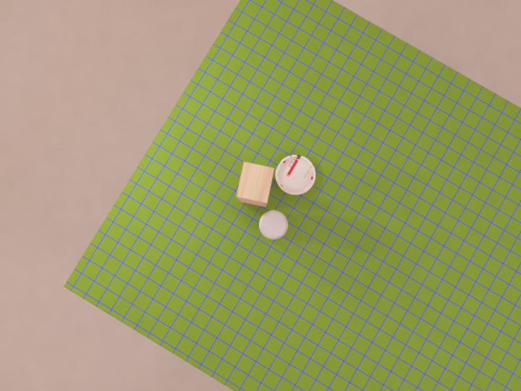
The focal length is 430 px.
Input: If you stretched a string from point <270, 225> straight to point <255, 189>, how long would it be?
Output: 8.1cm
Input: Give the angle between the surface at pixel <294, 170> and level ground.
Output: 0 deg
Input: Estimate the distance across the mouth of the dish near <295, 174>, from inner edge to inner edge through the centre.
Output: 7.6cm
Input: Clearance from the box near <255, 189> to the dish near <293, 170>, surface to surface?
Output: 0.8cm
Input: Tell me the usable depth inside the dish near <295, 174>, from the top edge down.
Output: 1.1cm
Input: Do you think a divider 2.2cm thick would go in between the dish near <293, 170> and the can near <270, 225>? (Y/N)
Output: Y
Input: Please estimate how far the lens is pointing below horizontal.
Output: 86 deg
